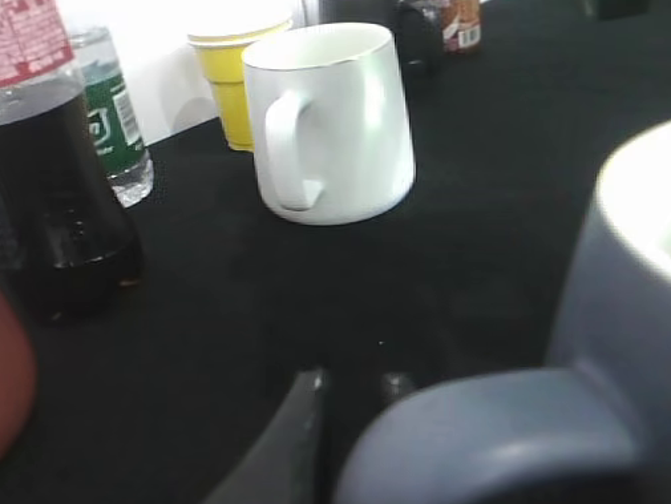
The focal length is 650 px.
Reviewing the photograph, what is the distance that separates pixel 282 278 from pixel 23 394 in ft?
0.374

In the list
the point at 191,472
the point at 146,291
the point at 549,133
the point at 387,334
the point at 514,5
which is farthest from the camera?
the point at 514,5

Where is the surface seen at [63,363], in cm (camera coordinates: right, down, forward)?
(-11.0, 4.5, 26.6)

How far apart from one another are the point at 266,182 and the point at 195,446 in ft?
0.508

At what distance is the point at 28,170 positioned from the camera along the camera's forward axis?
10.28 inches

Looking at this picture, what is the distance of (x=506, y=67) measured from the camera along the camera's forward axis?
1.651 feet

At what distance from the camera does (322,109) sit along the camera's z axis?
0.305 meters

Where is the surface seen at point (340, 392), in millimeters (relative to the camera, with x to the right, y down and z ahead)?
(2, 49, 230)

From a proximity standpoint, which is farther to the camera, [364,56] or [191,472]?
[364,56]

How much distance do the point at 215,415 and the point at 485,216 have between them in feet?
0.536

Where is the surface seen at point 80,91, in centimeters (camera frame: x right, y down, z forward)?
(-10.5, -6.6, 27.0)

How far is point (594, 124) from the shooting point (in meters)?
0.392

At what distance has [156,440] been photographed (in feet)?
0.733

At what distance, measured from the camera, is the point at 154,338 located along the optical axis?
0.892ft

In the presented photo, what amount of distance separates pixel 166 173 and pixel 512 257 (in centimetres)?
23.6

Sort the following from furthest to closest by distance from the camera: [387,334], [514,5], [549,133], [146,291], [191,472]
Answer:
[514,5]
[549,133]
[146,291]
[387,334]
[191,472]

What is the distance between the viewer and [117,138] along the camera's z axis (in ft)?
1.219

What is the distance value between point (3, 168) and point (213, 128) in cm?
23.3

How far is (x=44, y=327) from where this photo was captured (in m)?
0.289

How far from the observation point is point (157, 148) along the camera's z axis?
464 millimetres

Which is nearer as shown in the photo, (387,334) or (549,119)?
(387,334)

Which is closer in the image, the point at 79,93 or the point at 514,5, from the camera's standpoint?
the point at 79,93

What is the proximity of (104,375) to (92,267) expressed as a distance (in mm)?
53
